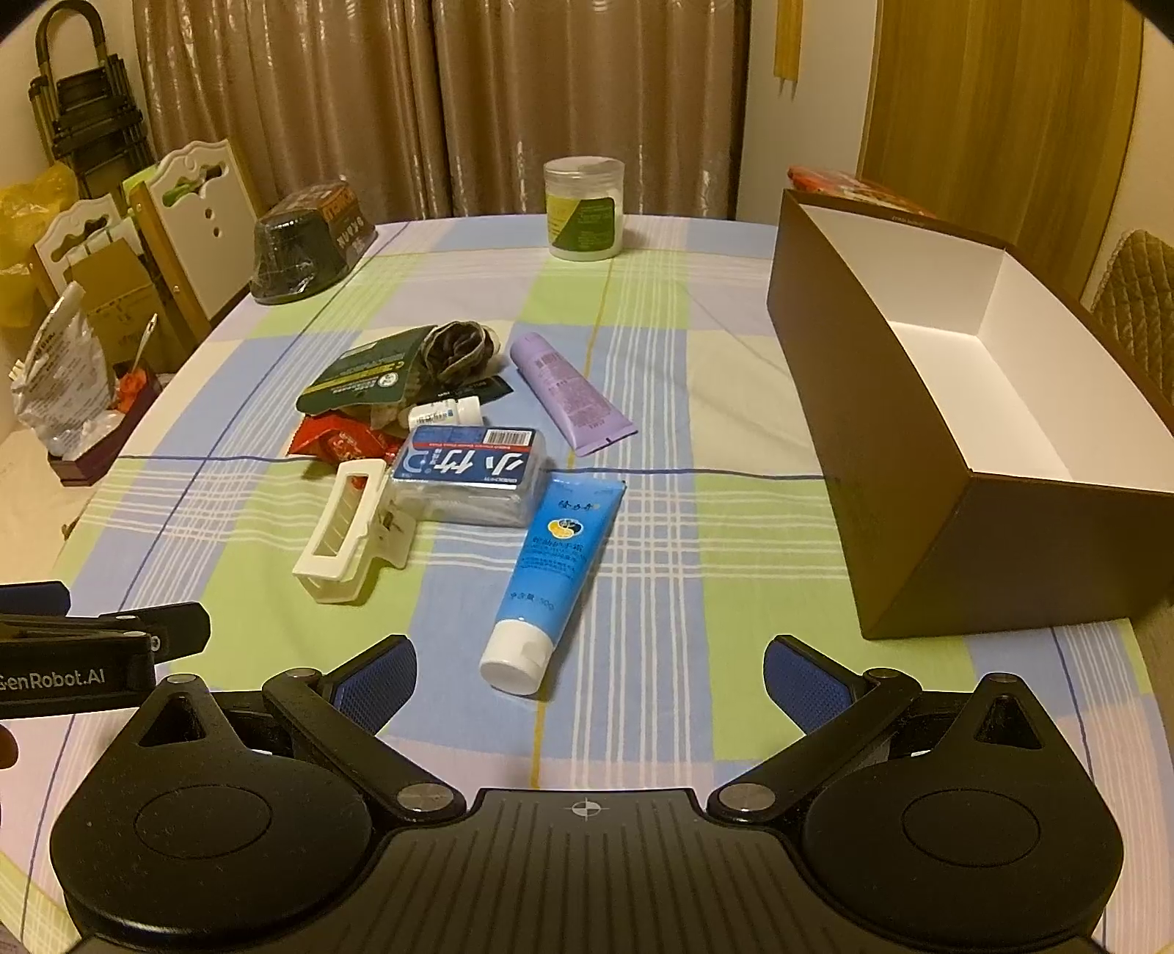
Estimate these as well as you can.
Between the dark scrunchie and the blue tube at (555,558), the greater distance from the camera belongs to the dark scrunchie.
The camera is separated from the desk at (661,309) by 460 mm.
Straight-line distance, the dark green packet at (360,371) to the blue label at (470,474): 137 mm.
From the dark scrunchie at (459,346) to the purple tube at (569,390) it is 83 mm.
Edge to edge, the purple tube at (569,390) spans 36 mm.
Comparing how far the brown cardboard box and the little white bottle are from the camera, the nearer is the brown cardboard box.
